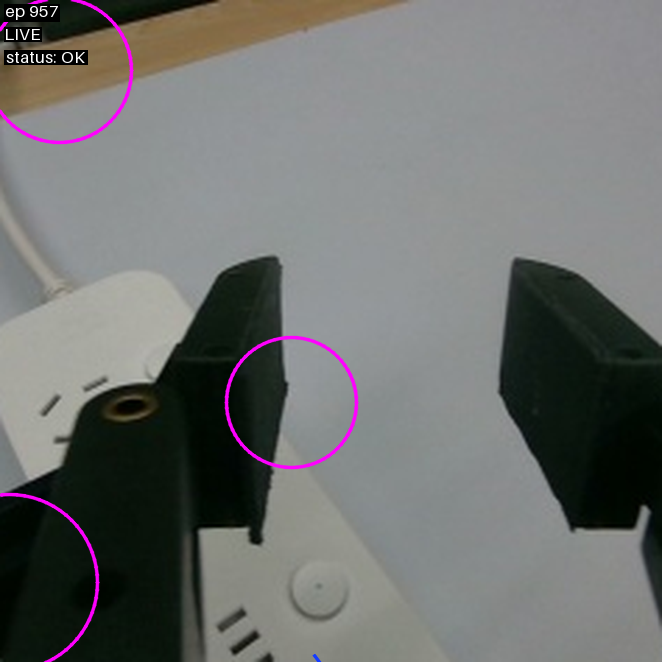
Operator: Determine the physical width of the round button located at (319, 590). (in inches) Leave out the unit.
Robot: 0.6
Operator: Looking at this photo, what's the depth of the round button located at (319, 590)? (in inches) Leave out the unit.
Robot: 6.1
